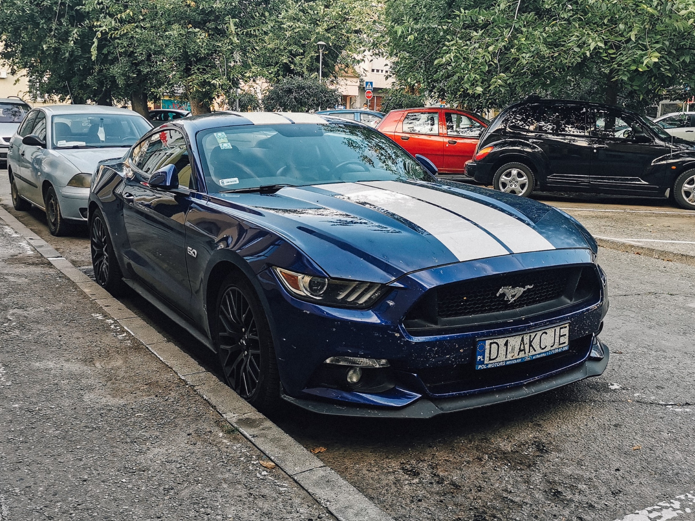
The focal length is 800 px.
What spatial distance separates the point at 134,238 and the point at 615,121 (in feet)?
32.2

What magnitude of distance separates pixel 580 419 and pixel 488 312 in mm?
872

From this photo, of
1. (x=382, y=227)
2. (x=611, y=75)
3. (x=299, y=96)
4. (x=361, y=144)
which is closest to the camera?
(x=382, y=227)

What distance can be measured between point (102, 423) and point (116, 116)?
759cm

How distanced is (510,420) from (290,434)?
1117 mm

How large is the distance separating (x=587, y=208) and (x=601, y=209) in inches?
9.4

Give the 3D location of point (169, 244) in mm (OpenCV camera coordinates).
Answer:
(-1101, -102, 4986)

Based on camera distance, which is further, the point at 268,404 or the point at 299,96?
the point at 299,96

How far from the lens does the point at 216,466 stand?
3469 mm

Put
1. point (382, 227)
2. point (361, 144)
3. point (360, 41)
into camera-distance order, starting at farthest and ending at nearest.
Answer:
1. point (360, 41)
2. point (361, 144)
3. point (382, 227)

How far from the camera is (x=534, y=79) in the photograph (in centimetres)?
1465

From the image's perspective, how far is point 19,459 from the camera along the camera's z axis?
3.52 meters

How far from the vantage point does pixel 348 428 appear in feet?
13.2

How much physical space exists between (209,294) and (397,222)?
1.17 metres

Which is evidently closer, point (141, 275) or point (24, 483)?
point (24, 483)

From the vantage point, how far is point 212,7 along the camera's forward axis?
2296 centimetres

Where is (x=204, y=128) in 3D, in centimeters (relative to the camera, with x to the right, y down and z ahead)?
(-93, -86, 523)

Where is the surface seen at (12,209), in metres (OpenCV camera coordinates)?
(-4.95, -0.76, 11.97)

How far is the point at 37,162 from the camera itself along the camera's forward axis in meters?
10.1

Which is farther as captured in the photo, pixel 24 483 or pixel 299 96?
pixel 299 96

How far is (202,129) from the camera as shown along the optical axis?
521 cm

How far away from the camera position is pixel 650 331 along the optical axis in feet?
18.7

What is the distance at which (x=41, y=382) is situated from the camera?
4515 mm
